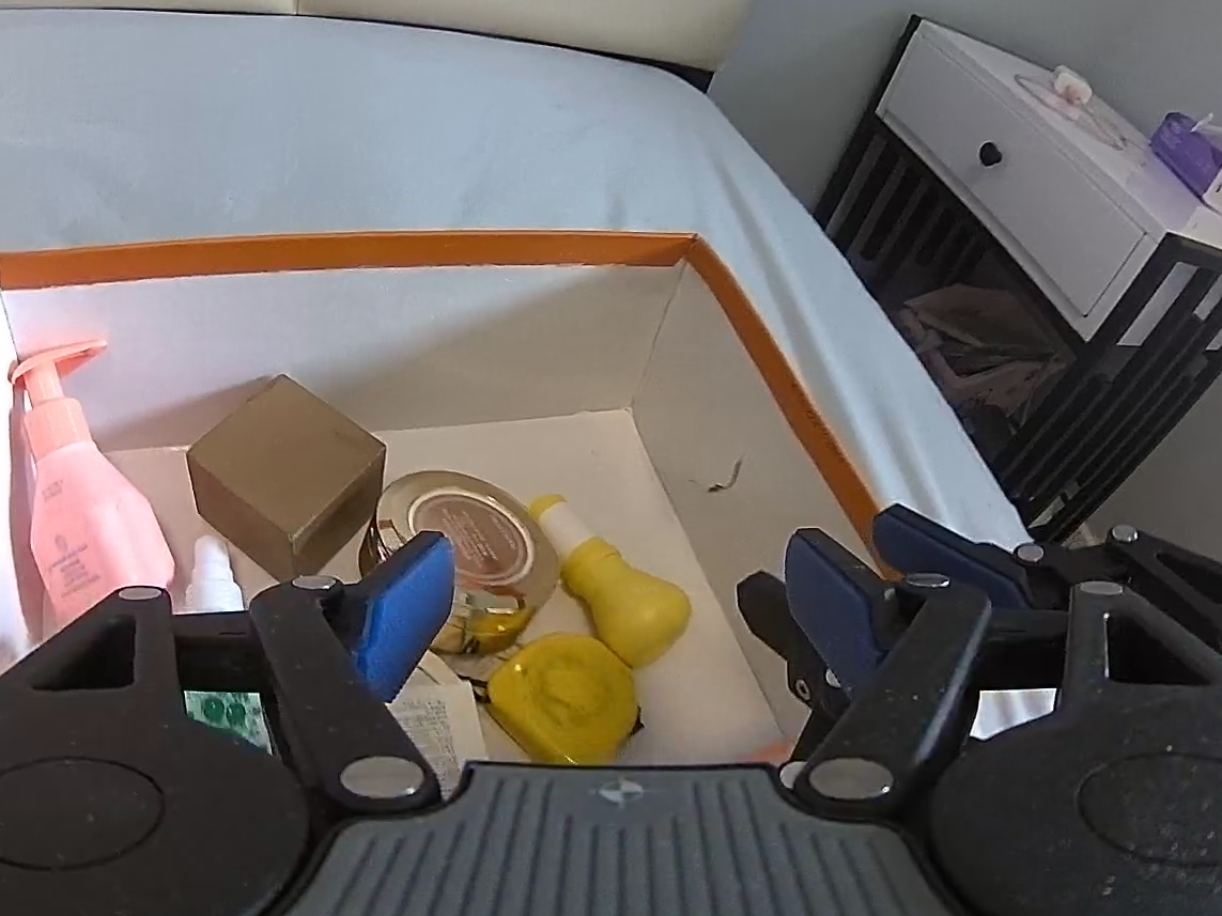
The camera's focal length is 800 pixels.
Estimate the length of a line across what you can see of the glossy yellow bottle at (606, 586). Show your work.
True size ≈ 6.9 cm
Opposite edges: (545, 533), (673, 643)
Size in the image = √((673 − 545)² + (643 − 533)²) = 169 px
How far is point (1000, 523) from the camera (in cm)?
45.0
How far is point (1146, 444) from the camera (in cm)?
95.0
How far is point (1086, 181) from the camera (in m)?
0.708
